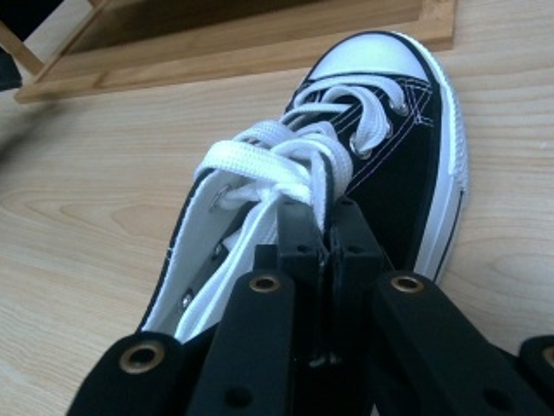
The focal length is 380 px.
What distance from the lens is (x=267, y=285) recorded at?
0.075 meters

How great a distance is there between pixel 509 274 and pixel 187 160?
19.4cm

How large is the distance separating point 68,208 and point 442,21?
0.919 ft

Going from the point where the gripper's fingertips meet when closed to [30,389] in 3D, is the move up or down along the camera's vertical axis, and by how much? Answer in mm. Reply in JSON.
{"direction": "down", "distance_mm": 87}

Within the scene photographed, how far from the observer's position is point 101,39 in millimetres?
439

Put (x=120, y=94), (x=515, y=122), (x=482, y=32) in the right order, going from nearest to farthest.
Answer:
1. (x=515, y=122)
2. (x=482, y=32)
3. (x=120, y=94)

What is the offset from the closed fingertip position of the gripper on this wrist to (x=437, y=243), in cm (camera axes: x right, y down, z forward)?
(4.8, 0.4, 2.1)

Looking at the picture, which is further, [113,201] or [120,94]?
[120,94]

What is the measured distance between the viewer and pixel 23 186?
0.319 m

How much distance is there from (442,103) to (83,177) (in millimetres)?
256

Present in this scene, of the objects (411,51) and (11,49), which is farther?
(11,49)

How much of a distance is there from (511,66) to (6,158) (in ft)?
1.383

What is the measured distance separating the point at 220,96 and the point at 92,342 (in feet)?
0.605

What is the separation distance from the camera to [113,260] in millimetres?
226

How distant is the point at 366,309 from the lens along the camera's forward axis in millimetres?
79

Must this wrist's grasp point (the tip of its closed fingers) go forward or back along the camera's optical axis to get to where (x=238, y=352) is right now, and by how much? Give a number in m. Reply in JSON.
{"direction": "back", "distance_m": 0.057}

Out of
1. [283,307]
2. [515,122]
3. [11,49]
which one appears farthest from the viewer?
[11,49]

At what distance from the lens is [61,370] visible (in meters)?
0.195

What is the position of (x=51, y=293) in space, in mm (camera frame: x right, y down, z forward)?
(-140, 53, 231)

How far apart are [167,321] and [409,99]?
0.450 feet

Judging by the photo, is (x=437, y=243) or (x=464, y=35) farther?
(x=464, y=35)

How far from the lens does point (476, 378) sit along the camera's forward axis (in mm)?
50

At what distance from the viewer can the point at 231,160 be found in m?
0.115

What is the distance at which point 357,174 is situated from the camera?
0.160m

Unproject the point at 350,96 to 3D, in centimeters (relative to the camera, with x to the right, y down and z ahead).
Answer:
(3.5, -5.3, 17.8)

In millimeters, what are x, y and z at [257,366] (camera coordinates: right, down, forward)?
(-3, 22, 53)

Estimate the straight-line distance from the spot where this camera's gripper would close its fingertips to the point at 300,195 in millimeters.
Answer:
13
